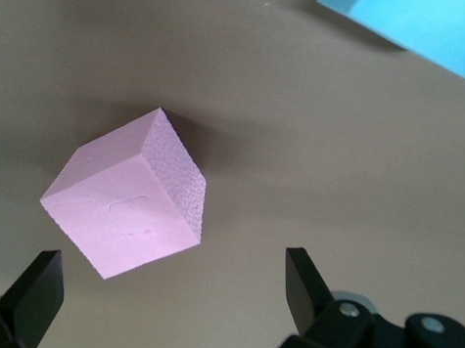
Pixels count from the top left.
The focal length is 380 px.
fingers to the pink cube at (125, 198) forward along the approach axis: 2.3 centimetres
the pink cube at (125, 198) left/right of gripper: left
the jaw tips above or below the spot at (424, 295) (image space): above
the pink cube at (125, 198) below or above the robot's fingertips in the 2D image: above
